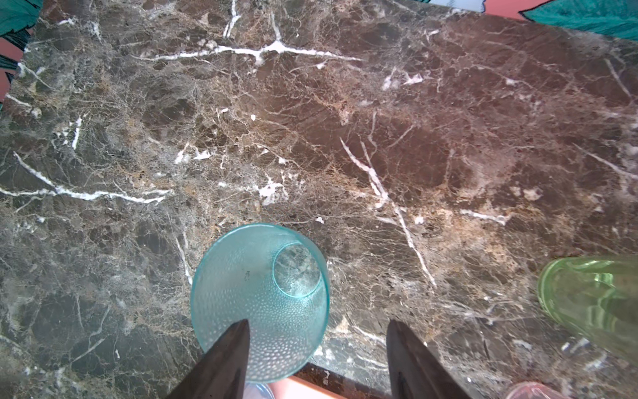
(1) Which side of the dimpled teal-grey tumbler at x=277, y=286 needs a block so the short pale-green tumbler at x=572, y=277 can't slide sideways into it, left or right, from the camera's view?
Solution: Right.
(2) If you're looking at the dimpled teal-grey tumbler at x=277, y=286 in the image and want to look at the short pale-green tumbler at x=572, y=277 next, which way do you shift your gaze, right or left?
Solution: Right.
